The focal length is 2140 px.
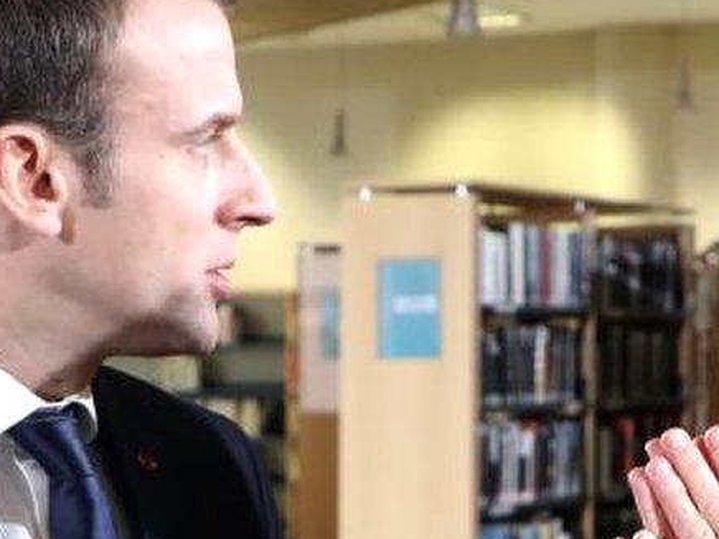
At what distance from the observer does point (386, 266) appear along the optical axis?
25.8 ft

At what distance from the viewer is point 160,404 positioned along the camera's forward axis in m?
1.93

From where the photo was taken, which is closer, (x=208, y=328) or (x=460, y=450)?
(x=208, y=328)

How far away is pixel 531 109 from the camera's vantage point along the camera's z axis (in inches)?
671

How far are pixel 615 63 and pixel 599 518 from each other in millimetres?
7947

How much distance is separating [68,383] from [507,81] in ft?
51.4

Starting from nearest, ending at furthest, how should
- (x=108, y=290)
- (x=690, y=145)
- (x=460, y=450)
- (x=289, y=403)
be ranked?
1. (x=108, y=290)
2. (x=460, y=450)
3. (x=289, y=403)
4. (x=690, y=145)

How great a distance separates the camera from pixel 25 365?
1.72 meters

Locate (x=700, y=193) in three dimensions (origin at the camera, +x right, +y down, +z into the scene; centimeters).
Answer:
(260, -58, 1625)

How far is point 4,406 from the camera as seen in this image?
1.69m

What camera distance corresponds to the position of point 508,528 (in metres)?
8.39

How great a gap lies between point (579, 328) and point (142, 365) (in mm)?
5313

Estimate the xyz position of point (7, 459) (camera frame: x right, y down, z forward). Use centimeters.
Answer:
(-28, 15, 172)

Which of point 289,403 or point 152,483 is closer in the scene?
point 152,483

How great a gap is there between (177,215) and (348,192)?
680 cm

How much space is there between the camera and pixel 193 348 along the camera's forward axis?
1759 mm

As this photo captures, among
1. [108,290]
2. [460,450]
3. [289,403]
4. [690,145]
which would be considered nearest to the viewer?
[108,290]

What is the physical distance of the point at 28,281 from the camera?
1711mm

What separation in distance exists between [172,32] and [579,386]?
24.1ft

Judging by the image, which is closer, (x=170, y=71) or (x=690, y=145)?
(x=170, y=71)

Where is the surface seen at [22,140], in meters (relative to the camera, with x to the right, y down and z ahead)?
(-0.26, -0.10, 1.71)

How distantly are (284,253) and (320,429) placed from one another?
21.8 feet

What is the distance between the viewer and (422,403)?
7.82 meters
